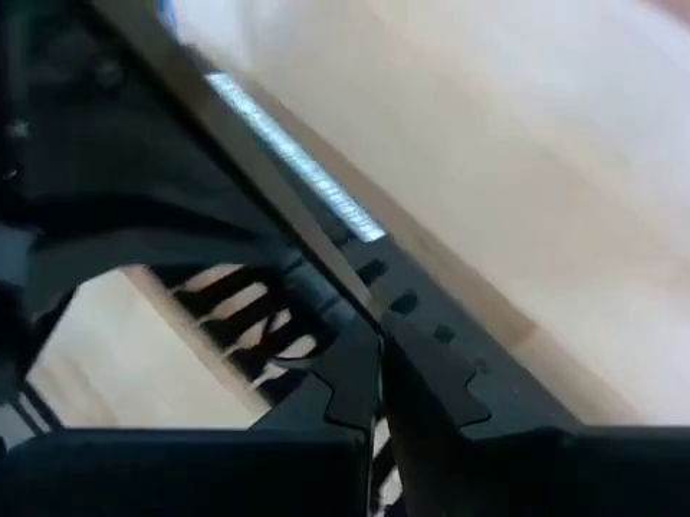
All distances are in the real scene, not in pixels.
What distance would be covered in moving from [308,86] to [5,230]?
0.366 ft

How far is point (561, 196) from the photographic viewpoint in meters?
0.141

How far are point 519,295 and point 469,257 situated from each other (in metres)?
0.020

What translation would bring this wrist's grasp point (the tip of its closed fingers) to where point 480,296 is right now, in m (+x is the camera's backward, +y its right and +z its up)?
(-0.051, 0.036, 0.006)

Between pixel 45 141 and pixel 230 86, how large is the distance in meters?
0.108

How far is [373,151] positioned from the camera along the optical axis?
0.168m

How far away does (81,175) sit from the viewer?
100mm

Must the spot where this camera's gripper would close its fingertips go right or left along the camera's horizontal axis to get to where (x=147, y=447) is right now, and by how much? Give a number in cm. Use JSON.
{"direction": "left", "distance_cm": 2.5}

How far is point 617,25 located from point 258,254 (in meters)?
0.116

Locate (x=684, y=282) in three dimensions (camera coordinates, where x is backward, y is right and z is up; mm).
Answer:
(-131, 97, -7)

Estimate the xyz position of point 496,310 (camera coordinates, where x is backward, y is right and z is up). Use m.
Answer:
(-0.159, 0.052, -0.018)

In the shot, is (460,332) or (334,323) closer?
(460,332)

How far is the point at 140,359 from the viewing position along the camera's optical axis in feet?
0.884

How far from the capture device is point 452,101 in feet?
0.494

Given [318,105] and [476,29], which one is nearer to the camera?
[476,29]

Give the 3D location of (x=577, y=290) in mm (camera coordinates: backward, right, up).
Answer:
(-145, 73, -10)

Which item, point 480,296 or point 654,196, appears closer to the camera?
point 654,196

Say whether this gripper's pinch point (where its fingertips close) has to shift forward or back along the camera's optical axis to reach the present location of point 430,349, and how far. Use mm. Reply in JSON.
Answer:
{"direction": "back", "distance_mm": 26}

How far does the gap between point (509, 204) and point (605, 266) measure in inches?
1.34

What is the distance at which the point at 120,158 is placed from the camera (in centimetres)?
10.2

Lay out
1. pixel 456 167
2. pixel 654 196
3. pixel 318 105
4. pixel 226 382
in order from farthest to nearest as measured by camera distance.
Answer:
pixel 226 382, pixel 318 105, pixel 456 167, pixel 654 196

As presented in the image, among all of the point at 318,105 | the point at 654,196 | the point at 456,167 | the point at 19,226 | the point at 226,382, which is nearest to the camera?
the point at 19,226

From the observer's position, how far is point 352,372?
7.3cm

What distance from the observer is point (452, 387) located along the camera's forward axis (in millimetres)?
69

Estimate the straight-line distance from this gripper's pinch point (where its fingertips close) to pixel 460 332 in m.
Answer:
0.057

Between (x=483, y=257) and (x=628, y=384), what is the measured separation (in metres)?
0.059

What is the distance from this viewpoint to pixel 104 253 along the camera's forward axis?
11.3cm
